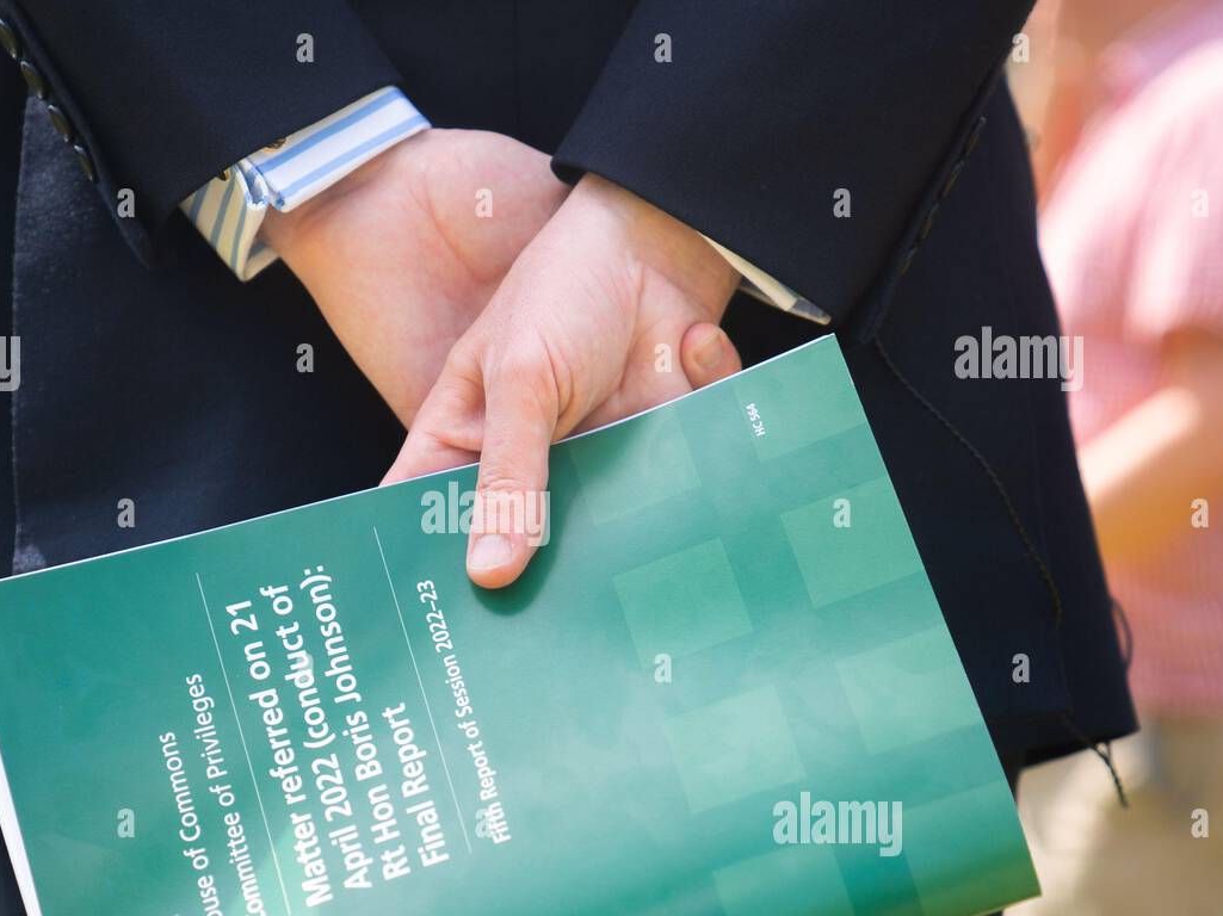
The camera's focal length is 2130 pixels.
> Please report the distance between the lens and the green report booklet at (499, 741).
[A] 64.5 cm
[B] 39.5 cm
A
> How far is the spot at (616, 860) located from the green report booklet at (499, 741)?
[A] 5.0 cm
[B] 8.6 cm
A
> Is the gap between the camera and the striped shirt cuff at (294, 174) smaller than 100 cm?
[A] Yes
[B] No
A
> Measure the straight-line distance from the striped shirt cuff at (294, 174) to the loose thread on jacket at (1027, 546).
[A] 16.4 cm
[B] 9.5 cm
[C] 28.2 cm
C
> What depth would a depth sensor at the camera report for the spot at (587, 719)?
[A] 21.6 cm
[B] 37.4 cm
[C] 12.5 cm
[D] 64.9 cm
D
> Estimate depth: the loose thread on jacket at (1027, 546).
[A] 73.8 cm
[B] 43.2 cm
A
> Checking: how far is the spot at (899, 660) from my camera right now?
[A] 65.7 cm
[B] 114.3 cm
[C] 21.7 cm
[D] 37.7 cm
A
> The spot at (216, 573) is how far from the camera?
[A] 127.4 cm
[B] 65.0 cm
B
